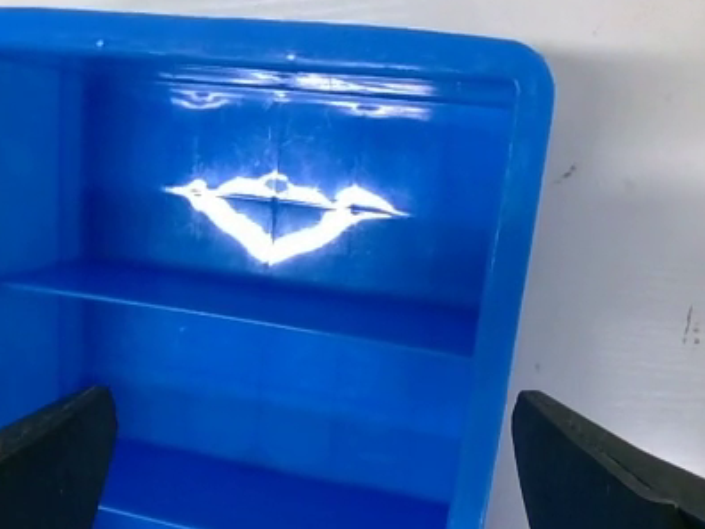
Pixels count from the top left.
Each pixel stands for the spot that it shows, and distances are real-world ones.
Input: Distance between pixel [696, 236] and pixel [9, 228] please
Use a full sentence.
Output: Pixel [696, 236] and pixel [9, 228] are 25.2 cm apart.
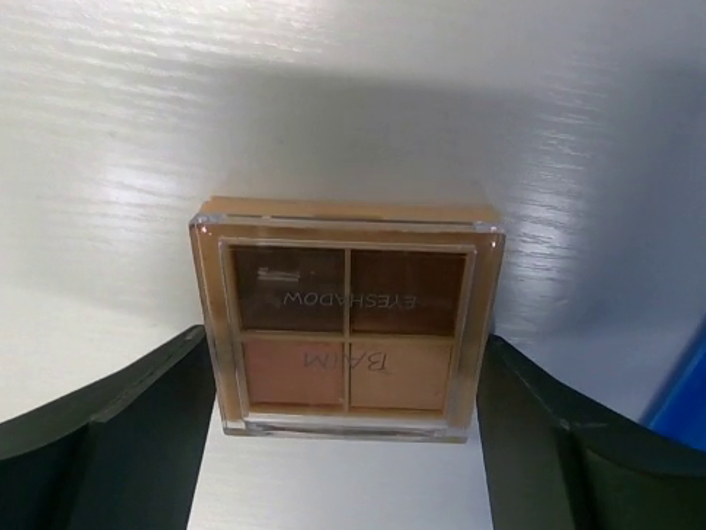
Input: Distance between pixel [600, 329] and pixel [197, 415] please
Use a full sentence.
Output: Pixel [600, 329] and pixel [197, 415] are 10.1 cm apart.
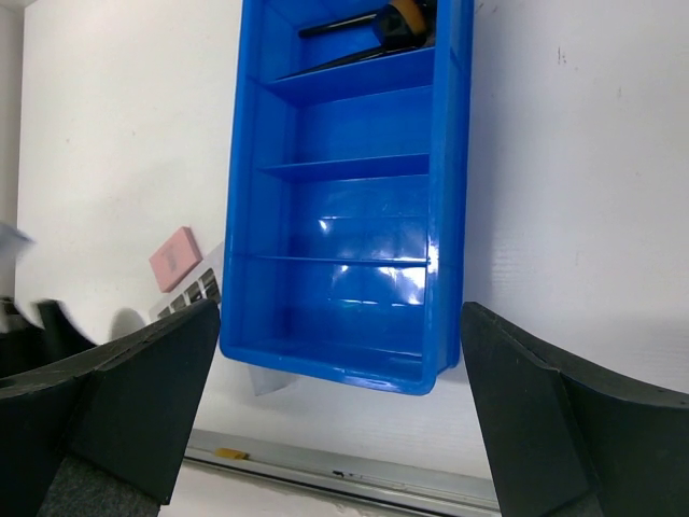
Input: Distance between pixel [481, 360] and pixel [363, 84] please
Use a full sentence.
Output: Pixel [481, 360] and pixel [363, 84] are 32.7 cm apart.
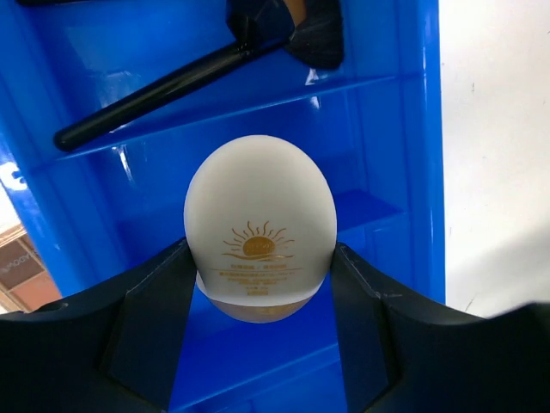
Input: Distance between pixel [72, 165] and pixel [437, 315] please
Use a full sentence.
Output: Pixel [72, 165] and pixel [437, 315] are 17.3 cm apart.
